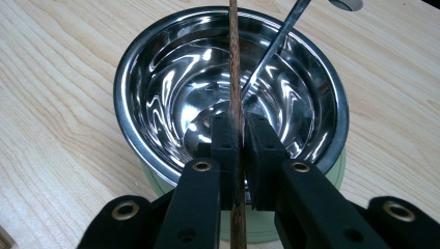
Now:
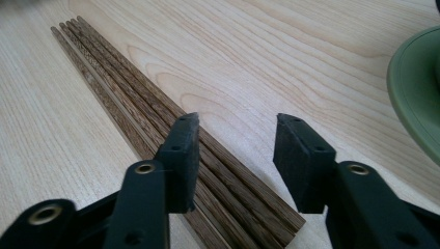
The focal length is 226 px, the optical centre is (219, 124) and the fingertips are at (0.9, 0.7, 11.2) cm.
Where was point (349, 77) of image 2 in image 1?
[113, 101]
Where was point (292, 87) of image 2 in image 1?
[55, 113]
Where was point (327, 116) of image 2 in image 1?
[76, 142]
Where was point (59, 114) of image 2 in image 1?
out of view
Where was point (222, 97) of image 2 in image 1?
out of view
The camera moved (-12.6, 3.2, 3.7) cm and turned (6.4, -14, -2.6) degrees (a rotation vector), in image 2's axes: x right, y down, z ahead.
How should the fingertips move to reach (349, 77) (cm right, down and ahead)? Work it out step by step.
Match in image 1: (113, 101)
Lens distortion: small
With the camera's turn undone = (113, 101) rotated by (-6.4, 14, 2.6) degrees = (175, 124)
Disparity in x = 175 - 349 = -174 px
Pixels from centre = 175 - 219 = -44 px
Depth = (focal length * move right - pixels from centre * move ahead) / disparity = (226 * (-12.6) - (-44) * 3.7) / (-174) = (-2847.6 - (-162.8)) / (-174) = -2684.8 / (-174) = 15.4 cm
Right of the camera = (x - centre x) * depth / focal length = (349 - 219) * 15.4 / 226 = 8.9 cm
Down from the camera = (y - centre y) * depth / focal length = (77 - 124) * 15.4 / 226 = -3.2 cm
From the fingertips = (right, down, depth) - fingertips = (8.9, -3.2, 15.4) - (0.9, 0.7, 11.2) = (8.0, -3.9, 4.2) cm
Would the fingertips close on that exact spot? no
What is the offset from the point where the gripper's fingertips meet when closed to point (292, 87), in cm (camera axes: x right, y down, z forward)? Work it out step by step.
Match in image 1: (55, 113)
Lens distortion: small
With the camera's turn undone = (55, 113) rotated by (-6.4, 14, 2.6) degrees = (128, 133)
Disparity in x = 128 - 292 = -164 px
Pixels from centre = 128 - 219 = -91 px
Depth = (focal length * move right - pixels from centre * move ahead) / disparity = (226 * (-12.6) - (-91) * 3.7) / (-164) = (-2847.6 - (-336.7)) / (-164) = -2510.9 / (-164) = 15.3 cm
Right of the camera = (x - centre x) * depth / focal length = (292 - 219) * 15.3 / 226 = 4.9 cm
Down from the camera = (y - centre y) * depth / focal length = (87 - 124) * 15.3 / 226 = -2.5 cm
From the fingertips = (right, down, depth) - fingertips = (4.9, -2.5, 15.3) - (0.9, 0.7, 11.2) = (4.0, -3.2, 4.1) cm
Would the fingertips close on that exact spot? no
